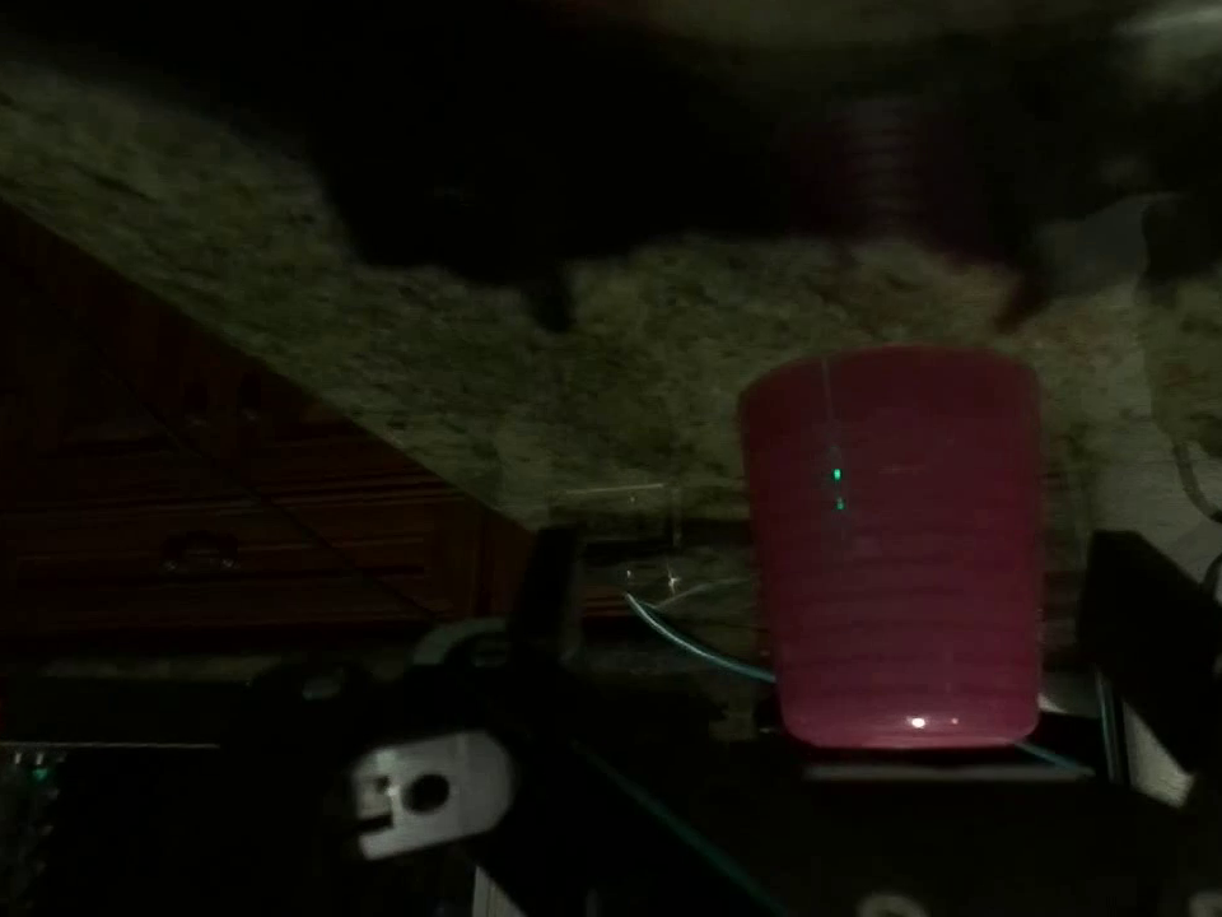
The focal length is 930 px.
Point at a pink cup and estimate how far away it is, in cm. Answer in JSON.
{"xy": [898, 549], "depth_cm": 20.2}
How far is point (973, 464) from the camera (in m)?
0.205
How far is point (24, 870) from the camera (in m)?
1.576
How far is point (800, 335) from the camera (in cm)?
20.8
